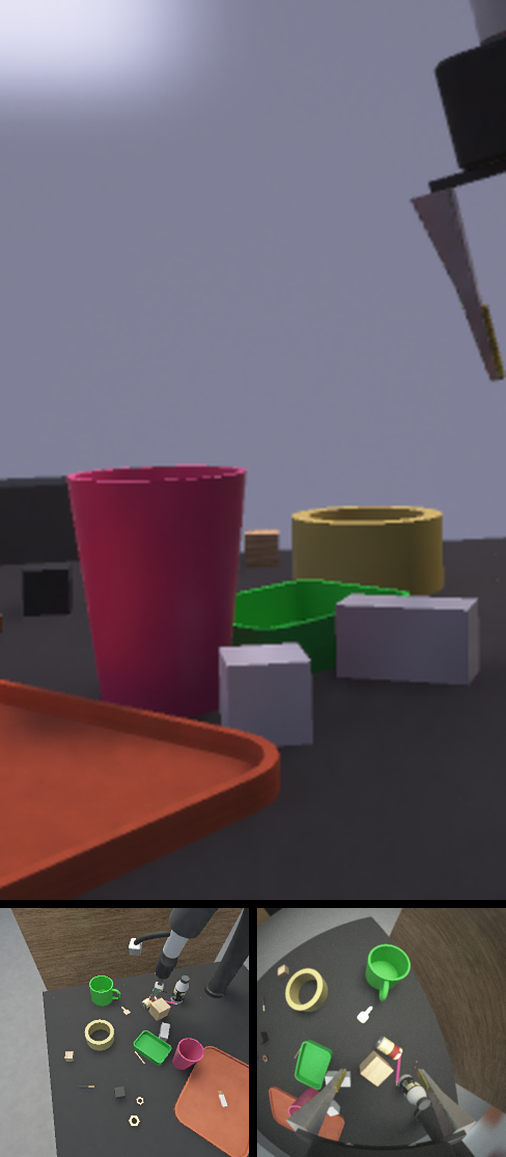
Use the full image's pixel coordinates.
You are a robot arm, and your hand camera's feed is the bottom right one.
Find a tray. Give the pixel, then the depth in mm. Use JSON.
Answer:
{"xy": [313, 1063], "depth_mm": 257}

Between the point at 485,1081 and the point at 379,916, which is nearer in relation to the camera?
the point at 485,1081

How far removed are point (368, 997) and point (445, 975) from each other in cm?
29.7

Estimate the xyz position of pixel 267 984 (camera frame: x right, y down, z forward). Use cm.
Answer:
(-35.4, -15.2, 20.2)

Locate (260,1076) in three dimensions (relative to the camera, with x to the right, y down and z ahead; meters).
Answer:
(-0.426, 0.156, 0.216)

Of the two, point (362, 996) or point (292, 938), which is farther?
point (292, 938)

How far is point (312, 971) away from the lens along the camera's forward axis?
0.644 ft

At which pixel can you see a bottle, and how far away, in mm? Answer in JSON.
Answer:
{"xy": [413, 1091], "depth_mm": 234}

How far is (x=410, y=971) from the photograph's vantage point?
292 millimetres

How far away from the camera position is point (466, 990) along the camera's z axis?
28.9 centimetres

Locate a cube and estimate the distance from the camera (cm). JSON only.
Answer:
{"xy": [375, 1069], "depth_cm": 24.1}

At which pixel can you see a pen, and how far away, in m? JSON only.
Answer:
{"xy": [398, 1069], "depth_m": 0.302}

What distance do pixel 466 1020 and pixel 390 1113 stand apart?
0.438 metres

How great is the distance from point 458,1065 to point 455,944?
58.2 cm

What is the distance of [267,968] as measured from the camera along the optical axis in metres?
0.683

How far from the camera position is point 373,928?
0.255 meters

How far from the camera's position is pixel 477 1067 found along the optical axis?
0.380 meters

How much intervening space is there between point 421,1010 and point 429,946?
25.5 cm

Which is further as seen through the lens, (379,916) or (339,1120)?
(379,916)

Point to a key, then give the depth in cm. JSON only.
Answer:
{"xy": [364, 1015], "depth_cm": 27.4}

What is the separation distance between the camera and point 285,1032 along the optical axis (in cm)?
23.5

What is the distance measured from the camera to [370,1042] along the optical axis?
0.287 metres

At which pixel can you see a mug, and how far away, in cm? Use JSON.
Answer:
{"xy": [386, 967], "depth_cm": 27.3}
